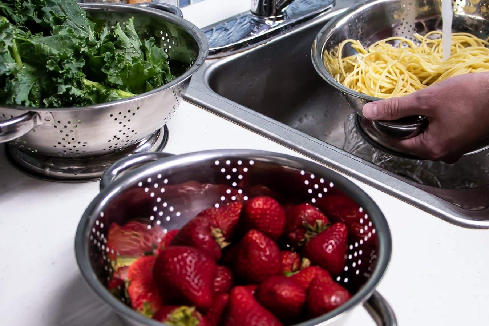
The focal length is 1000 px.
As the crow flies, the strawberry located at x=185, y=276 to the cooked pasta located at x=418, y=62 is 50.9 centimeters.
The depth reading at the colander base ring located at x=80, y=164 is 87.0 centimeters.
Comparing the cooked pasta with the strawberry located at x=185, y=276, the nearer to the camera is the strawberry.
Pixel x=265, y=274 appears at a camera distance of 70.3 centimeters.
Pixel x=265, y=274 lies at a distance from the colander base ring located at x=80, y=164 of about 24.4 centimeters.
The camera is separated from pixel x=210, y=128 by 94.5 centimeters.
